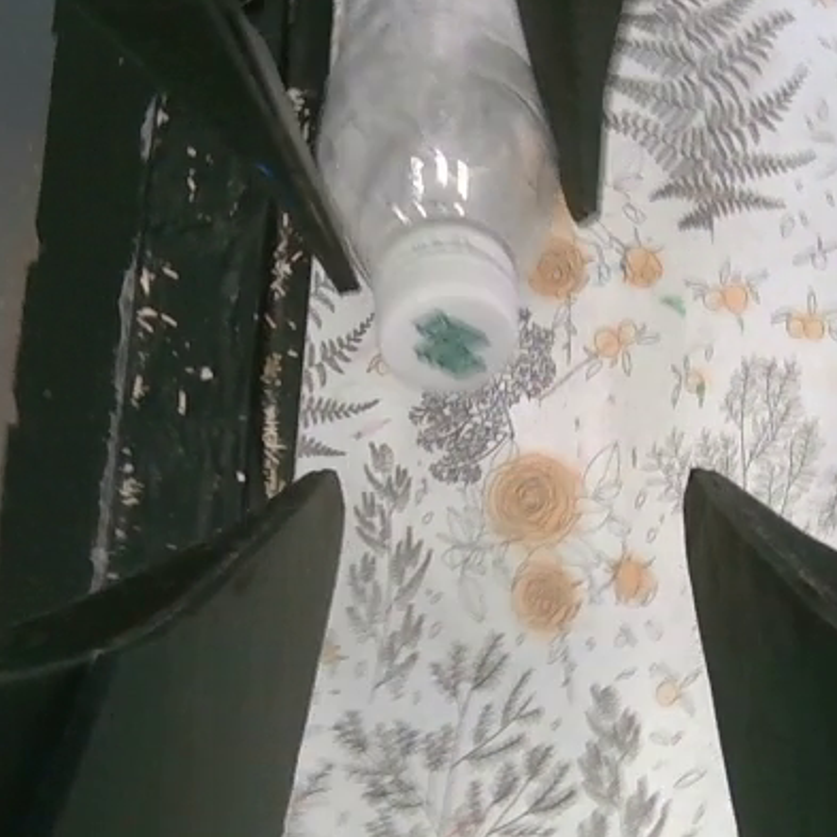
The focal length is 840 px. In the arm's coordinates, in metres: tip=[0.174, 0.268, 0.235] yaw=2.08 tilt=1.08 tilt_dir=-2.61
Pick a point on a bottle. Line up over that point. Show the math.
Bottle: at (437, 148)
Spot straight below the gripper: (546, 529)
Error right in the picture ≈ -0.018 m
Error up in the picture ≈ 0.076 m
Picture right, in the arm's axes = (cos(yaw), sin(yaw)) = (cos(2.08), sin(2.08)) = (-0.487, 0.873)
Picture up, in the arm's axes = (-sin(yaw), cos(yaw)) = (-0.873, -0.487)
Move = error right · picture right + error up · picture up = -0.018 · (-0.487, 0.873) + 0.076 · (-0.873, -0.487) = (-0.058, -0.053) m
Goal = tip + move = (0.174, 0.268) + (-0.058, -0.053) = (0.116, 0.215) m
Length of the move = √((-0.058)² + (-0.053)²) = 0.079 m
Lined up to begin with (within 0.02 m)? 0.079 ≥ 0.02, so no
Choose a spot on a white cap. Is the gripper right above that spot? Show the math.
White cap: at (446, 292)
Spot straight below the gripper: (546, 529)
Error right in the picture ≈ -0.014 m
Error up in the picture ≈ 0.037 m
Picture right, in the arm's axes = (cos(yaw), sin(yaw)) = (cos(2.08), sin(2.08)) = (-0.487, 0.873)
Picture up, in the arm's axes = (-sin(yaw), cos(yaw)) = (-0.873, -0.487)
Move = error right · picture right + error up · picture up = -0.014 · (-0.487, 0.873) + 0.037 · (-0.873, -0.487) = (-0.025, -0.030) m
Goal = tip + move = (0.174, 0.268) + (-0.025, -0.030) = (0.149, 0.238) m
Length of the move = √((-0.025)² + (-0.030)²) = 0.039 m
Lined up (within 0.02 m)? 0.039 ≥ 0.02, so no
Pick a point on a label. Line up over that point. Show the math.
Label: at (450, 341)
Spot straight below the gripper: (546, 529)
Error right in the picture ≈ -0.013 m
Error up in the picture ≈ 0.030 m
Picture right, in the arm's axes = (cos(yaw), sin(yaw)) = (cos(2.08), sin(2.08)) = (-0.487, 0.873)
Picture up, in the arm's axes = (-sin(yaw), cos(yaw)) = (-0.873, -0.487)
Move = error right · picture right + error up · picture up = -0.013 · (-0.487, 0.873) + 0.030 · (-0.873, -0.487) = (-0.020, -0.026) m
Goal = tip + move = (0.174, 0.268) + (-0.020, -0.026) = (0.154, 0.242) m
Length of the move = √((-0.020)² + (-0.026)²) = 0.033 m
Lined up to begin with (within 0.02 m)? 0.033 ≥ 0.02, so no
